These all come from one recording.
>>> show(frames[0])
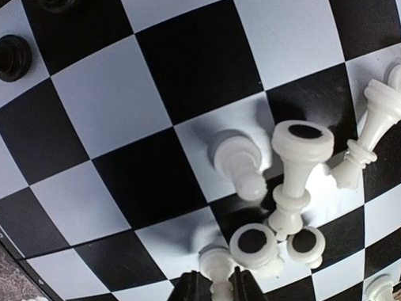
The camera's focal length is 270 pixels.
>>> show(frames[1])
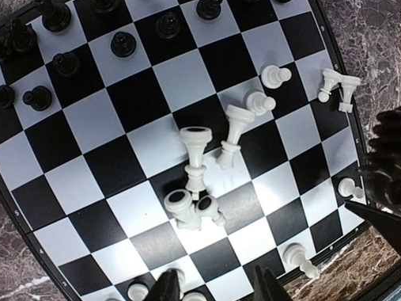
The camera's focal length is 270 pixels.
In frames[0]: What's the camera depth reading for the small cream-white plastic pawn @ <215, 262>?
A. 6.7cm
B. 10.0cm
B. 10.0cm
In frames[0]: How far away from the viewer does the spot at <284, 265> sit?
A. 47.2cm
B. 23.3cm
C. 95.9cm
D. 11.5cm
D. 11.5cm
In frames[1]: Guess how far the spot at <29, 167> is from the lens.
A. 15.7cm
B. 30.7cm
A. 15.7cm
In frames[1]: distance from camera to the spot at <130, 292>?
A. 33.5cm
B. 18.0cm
B. 18.0cm
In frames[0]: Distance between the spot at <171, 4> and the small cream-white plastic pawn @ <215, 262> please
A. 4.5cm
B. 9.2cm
B. 9.2cm
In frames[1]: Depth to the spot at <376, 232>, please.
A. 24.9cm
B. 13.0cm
A. 24.9cm
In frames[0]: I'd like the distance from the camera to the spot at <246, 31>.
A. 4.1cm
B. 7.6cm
B. 7.6cm
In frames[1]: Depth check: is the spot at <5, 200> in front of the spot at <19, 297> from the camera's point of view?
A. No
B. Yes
B. Yes
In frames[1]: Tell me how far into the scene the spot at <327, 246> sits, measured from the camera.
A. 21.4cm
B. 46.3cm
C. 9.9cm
A. 21.4cm
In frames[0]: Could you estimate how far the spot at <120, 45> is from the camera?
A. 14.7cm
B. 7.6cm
B. 7.6cm
